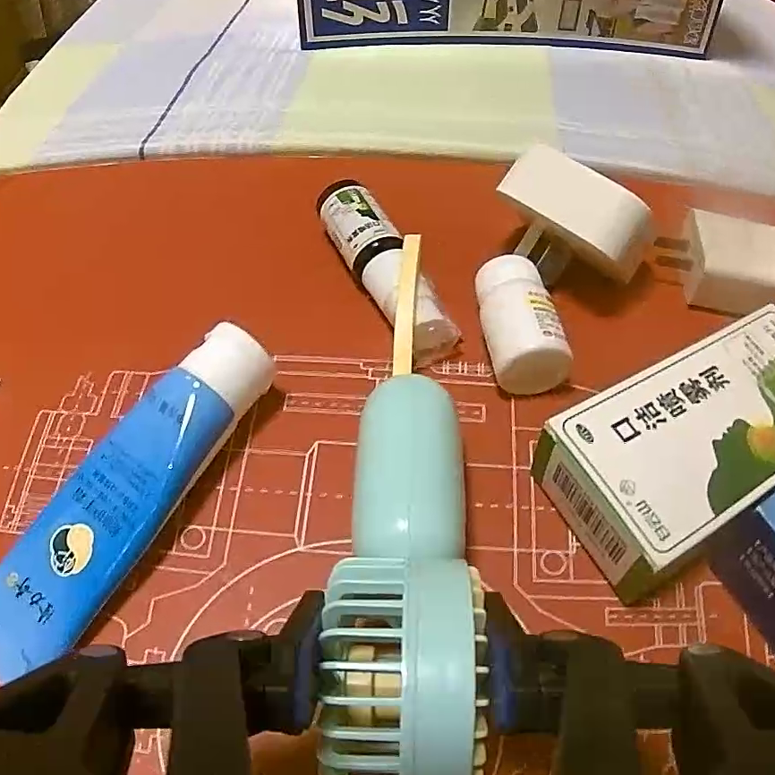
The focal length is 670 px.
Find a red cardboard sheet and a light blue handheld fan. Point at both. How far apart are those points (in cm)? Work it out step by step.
Red cardboard sheet: pixel (64, 252), depth: about 27.7 cm
Light blue handheld fan: pixel (411, 465), depth: about 18.0 cm
Offset in the image plane: about 18.8 cm
Depth offset = 27.7 - 18.0 = 9.7 cm
Distance = sqrt(offset in the image plane^2 + depth offset^2) = sqrt(18.8^2 + 9.7^2) = 21.2 cm
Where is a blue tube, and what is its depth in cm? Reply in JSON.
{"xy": [110, 502], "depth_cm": 19.6}
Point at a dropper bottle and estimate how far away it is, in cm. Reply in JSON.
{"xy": [370, 252], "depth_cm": 24.4}
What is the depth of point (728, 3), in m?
0.448
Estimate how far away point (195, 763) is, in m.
0.066
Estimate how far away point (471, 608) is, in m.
0.126
